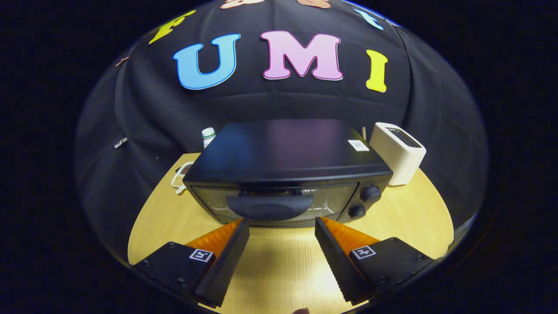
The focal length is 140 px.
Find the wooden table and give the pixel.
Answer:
[405,218]

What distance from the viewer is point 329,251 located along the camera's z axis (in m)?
0.09

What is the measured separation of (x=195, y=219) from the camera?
12.09 inches

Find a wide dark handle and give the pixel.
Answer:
(270,206)

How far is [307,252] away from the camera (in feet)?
0.79

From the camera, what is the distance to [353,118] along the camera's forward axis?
2.356 ft

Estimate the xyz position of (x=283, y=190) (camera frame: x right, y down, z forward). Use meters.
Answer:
(0.000, 0.043, 0.188)

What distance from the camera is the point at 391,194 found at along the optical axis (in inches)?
13.38

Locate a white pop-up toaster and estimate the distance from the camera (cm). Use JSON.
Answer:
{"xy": [398, 152], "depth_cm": 32.5}

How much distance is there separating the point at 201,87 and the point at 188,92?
3.34 inches

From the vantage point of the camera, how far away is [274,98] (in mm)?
632

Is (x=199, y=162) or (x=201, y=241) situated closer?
(x=201, y=241)

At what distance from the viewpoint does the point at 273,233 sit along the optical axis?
284 mm

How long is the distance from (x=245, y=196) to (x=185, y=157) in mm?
606

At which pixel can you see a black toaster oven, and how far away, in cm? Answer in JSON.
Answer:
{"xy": [286, 152], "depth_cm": 22.6}

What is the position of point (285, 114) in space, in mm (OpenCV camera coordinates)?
(13, -279, 691)

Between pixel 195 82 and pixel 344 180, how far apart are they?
31.26 inches

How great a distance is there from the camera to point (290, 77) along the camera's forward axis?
0.56 m

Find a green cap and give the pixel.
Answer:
[208, 136]

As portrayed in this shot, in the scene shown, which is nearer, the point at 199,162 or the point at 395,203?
the point at 199,162

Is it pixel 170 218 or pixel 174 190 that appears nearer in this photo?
pixel 170 218

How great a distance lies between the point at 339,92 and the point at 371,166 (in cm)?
62.7
